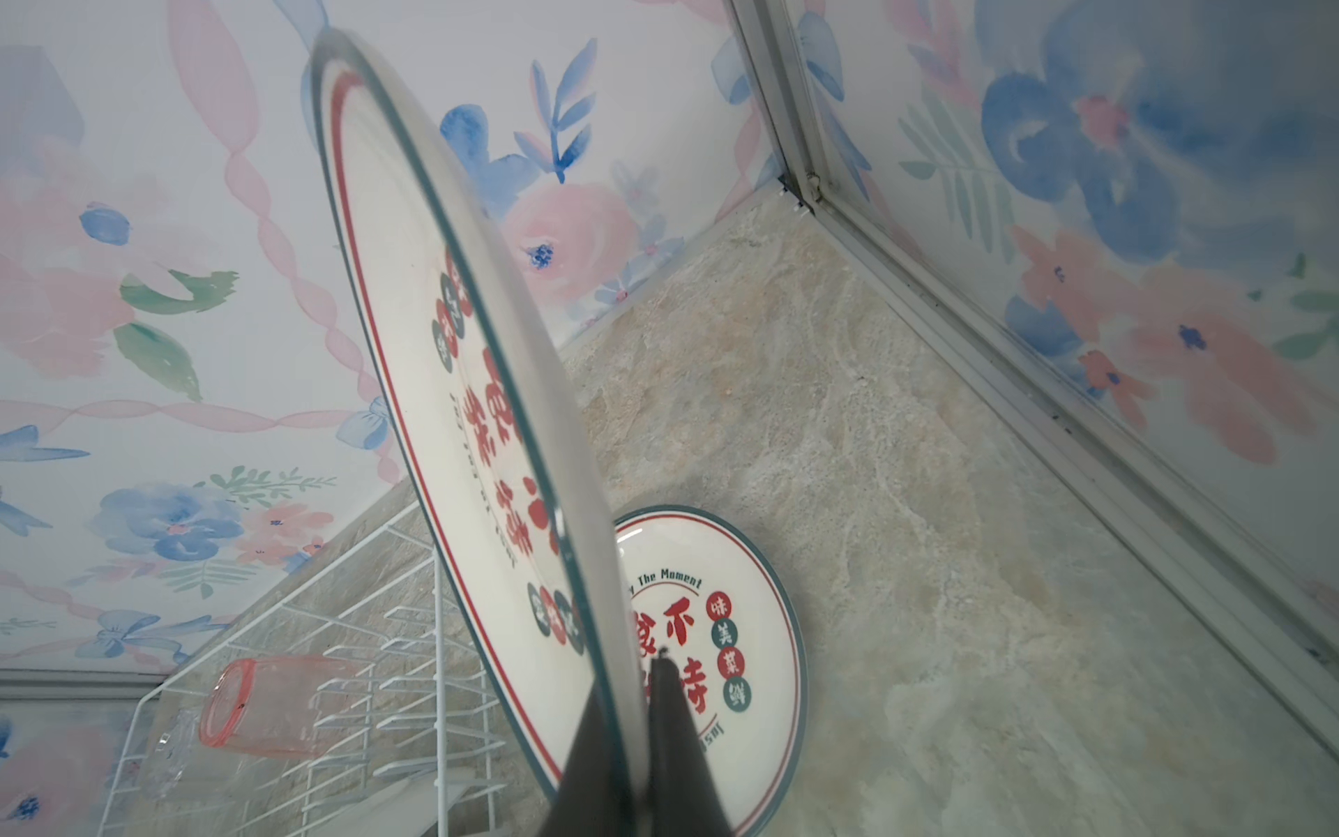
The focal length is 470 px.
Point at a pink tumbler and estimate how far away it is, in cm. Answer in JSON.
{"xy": [267, 704], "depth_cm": 40.3}
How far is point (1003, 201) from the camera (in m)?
0.266
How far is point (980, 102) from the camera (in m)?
0.239
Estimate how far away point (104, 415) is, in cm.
45.7
